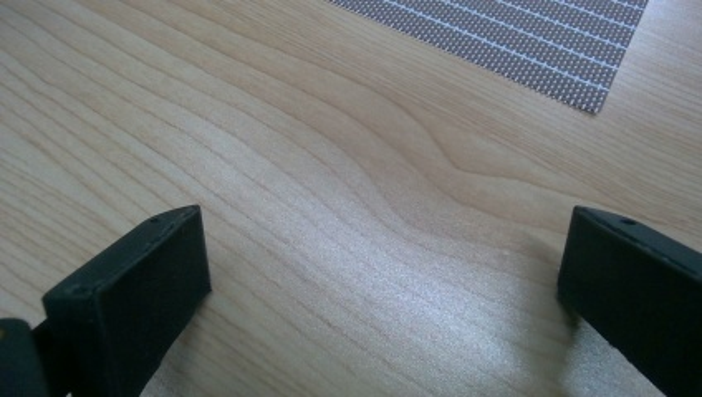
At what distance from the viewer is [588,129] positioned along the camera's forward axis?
0.387 ft

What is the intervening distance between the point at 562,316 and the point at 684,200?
5.6 cm

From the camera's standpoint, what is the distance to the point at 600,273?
72 mm

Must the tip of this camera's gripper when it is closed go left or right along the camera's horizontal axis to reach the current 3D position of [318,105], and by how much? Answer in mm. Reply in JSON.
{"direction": "left", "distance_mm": 20}

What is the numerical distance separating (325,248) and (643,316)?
0.229 feet

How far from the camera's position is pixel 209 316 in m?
0.09

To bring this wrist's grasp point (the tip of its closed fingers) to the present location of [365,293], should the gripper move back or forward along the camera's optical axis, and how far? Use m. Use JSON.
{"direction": "back", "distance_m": 0.018}

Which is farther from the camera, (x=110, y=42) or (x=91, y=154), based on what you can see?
(x=110, y=42)

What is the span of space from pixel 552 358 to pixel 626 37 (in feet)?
0.41

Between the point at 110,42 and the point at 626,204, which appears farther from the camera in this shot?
the point at 110,42

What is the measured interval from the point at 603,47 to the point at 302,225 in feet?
0.43

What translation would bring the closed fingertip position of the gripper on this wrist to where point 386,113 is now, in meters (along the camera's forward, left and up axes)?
(0.009, -0.003, 0.035)

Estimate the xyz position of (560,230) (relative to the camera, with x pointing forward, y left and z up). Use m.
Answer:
(0.102, -0.060, -0.009)

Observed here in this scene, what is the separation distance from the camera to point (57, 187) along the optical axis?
10.9 centimetres

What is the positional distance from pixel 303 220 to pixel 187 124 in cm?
5.3

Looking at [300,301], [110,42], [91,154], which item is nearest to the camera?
[300,301]

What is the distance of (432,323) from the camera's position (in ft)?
0.30

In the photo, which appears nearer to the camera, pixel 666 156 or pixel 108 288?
pixel 108 288

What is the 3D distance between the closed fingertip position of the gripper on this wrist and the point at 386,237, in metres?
0.01

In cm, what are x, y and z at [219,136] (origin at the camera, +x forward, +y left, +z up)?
(11.7, 4.3, 2.0)

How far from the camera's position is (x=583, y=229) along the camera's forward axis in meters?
0.07

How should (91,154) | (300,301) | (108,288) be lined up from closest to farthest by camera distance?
(108,288) < (300,301) < (91,154)

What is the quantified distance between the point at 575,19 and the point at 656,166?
0.07 meters

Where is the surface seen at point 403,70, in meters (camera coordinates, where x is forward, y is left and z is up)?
(0.130, -0.019, 0.046)

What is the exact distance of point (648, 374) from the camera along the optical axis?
0.209 feet

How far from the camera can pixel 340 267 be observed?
0.10m

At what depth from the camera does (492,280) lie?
0.10m
